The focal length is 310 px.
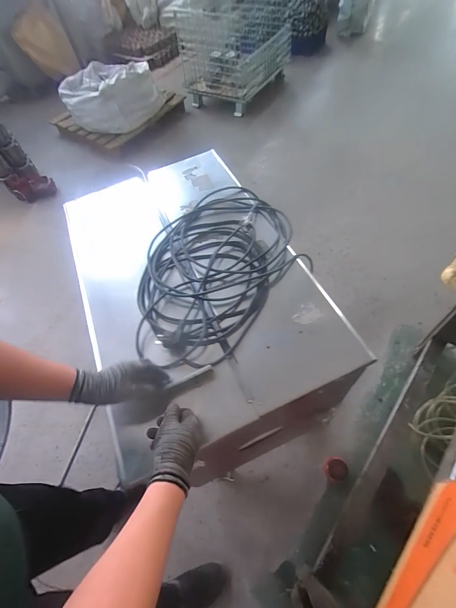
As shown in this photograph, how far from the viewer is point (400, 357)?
1318 mm

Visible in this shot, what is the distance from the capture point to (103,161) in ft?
8.06

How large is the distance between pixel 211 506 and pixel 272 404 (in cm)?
77.6

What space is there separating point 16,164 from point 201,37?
1655mm

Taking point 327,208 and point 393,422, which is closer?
point 393,422

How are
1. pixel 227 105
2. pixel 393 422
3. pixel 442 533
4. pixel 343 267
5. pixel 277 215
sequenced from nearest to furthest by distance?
pixel 442 533 → pixel 277 215 → pixel 393 422 → pixel 343 267 → pixel 227 105

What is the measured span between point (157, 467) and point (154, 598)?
14.7 cm

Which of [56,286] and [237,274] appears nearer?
[237,274]

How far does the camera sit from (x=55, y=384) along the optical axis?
0.52 meters

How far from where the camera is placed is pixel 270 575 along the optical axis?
40.30 inches

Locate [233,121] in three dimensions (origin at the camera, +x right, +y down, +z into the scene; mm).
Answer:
(48, -1459, 2448)

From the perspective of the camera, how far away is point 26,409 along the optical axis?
4.654 ft

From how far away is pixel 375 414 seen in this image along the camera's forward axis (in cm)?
124.2

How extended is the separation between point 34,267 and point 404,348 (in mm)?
2164

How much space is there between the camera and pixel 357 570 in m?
1.00

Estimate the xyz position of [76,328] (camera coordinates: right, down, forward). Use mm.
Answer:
(-838, 135, 1691)

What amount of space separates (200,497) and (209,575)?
0.23 metres

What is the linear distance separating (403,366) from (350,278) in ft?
1.66

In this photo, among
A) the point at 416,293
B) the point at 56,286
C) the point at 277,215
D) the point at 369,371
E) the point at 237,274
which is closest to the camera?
the point at 237,274

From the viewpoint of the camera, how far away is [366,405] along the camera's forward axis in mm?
1275

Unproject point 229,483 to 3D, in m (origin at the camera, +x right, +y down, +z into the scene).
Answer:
(0.005, 0.683, 1.166)

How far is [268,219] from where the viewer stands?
86.6 cm
